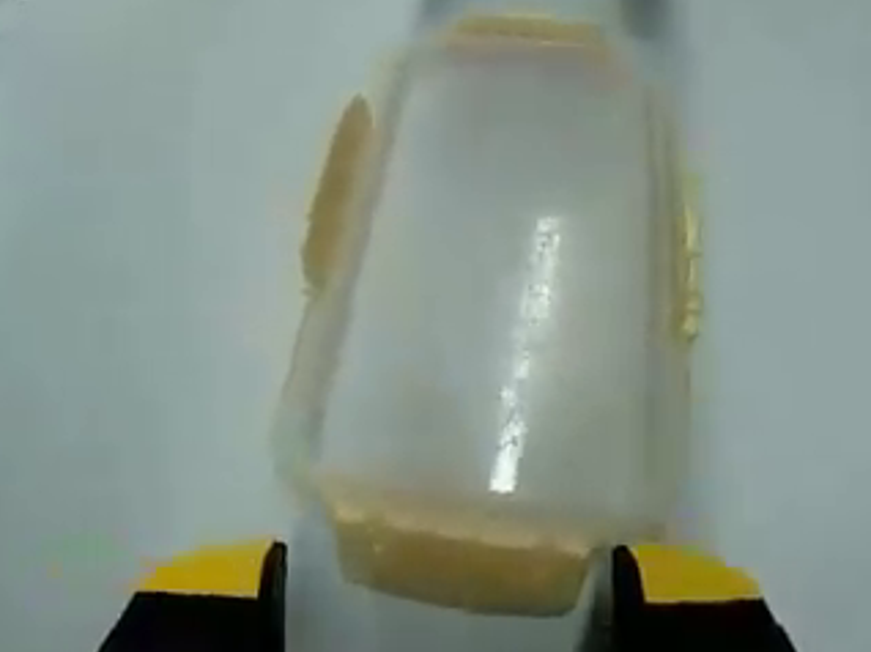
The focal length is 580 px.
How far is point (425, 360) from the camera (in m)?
0.16
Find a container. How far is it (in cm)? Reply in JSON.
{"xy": [483, 404], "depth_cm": 15.5}
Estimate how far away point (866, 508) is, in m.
0.13
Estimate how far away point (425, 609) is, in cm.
13.2
